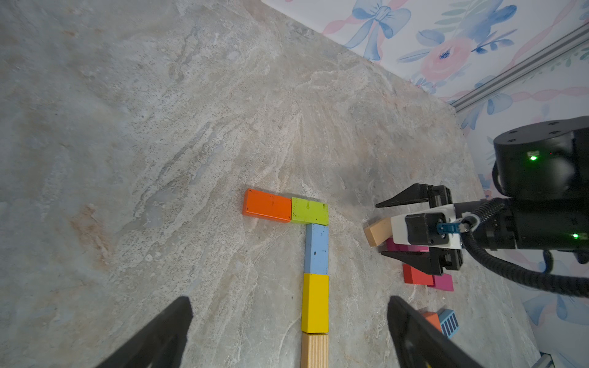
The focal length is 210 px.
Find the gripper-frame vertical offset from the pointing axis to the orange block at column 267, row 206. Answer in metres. down 0.047
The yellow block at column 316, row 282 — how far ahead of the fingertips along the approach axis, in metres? 0.118
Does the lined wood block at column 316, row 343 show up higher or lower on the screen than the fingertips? lower
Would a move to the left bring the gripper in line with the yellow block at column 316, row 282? no
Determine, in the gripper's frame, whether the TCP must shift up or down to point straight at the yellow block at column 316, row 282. down
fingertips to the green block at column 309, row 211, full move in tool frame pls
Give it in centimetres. right 2.7, down 6.8, forward 17.8
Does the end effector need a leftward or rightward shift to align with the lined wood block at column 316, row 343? right
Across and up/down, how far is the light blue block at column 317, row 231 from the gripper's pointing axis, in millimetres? right 38, down 90
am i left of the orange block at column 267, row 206 no
